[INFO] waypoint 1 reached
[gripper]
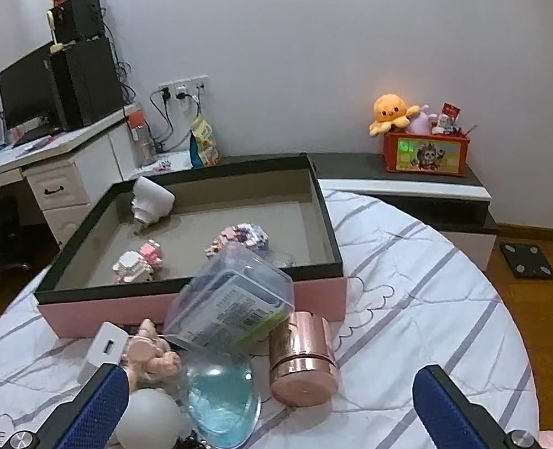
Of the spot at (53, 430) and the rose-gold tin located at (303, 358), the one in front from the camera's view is the spot at (53, 430).
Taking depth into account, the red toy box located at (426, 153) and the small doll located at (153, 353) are 123.4 cm apart.
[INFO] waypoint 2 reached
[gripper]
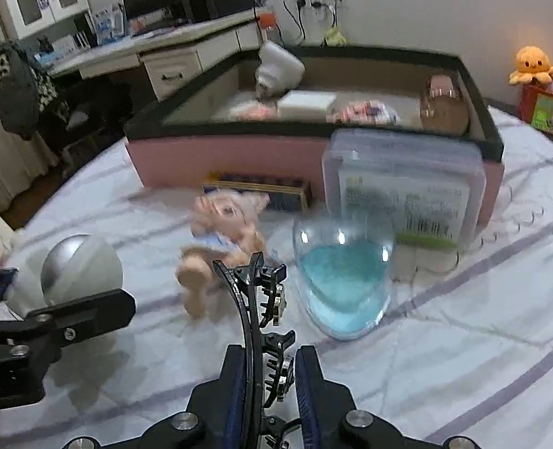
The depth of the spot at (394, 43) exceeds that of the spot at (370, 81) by 83.3 cm.
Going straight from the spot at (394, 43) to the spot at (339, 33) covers 23.1 cm.
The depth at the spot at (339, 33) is 126.4 cm.
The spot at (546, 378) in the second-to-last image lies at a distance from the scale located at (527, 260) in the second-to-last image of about 66.4 cm.
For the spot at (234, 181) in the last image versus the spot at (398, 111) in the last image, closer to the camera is the spot at (234, 181) in the last image.
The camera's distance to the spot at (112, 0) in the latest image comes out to 172.6 cm.
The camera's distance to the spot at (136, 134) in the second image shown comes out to 25.6 cm.
